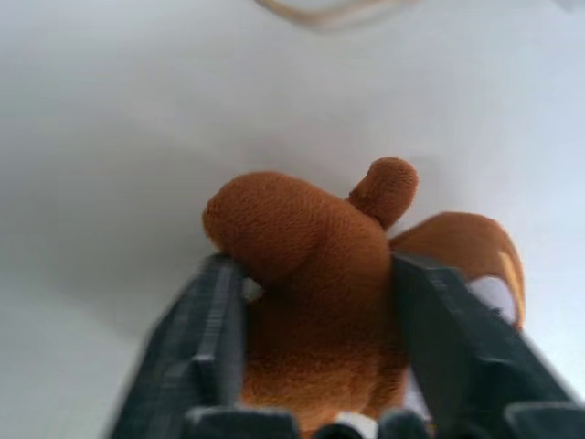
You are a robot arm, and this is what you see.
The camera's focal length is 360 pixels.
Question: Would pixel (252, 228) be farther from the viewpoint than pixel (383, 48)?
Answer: No

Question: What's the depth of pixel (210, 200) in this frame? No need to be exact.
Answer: About 90mm from the camera.

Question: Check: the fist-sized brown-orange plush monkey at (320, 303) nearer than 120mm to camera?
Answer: Yes

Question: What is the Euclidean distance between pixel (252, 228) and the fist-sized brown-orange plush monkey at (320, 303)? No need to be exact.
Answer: It comes to 24mm.

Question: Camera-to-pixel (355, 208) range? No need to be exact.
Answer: Estimated at 99mm.

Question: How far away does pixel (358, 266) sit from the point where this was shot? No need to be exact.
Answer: 88mm.

